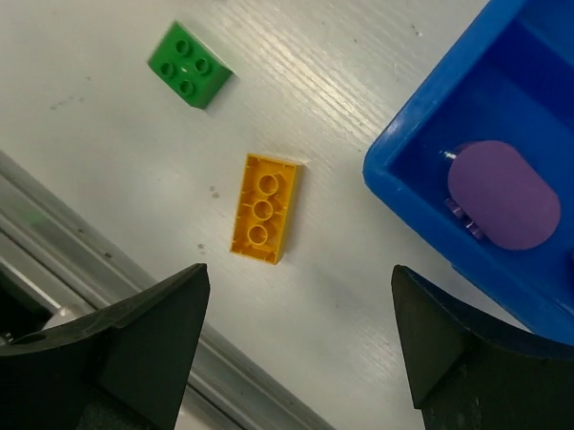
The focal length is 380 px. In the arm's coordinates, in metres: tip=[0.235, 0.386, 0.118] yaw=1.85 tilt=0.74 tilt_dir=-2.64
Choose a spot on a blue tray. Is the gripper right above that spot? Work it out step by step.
Blue tray: at (522, 81)
Where the gripper would land: (335, 233)
Offset right in the image ~ 0.102 m
Offset up in the image ~ 0.089 m
Image right, in the arm's axes = (cos(yaw), sin(yaw)) = (cos(1.85), sin(1.85)) = (-0.276, 0.961)
Image up, in the arm's axes = (-sin(yaw), cos(yaw)) = (-0.961, -0.276)
Move = offset right * image right + offset up * image up = 0.102 * (-0.276, 0.961) + 0.089 * (-0.961, -0.276) = (-0.114, 0.073) m
Target = tip + move = (0.235, 0.386) + (-0.114, 0.073) = (0.121, 0.459) m
Length of the move = sqrt((-0.114)**2 + 0.073**2) = 0.135 m
Lined up (within 0.02 m)? 0.135 >= 0.02, so no
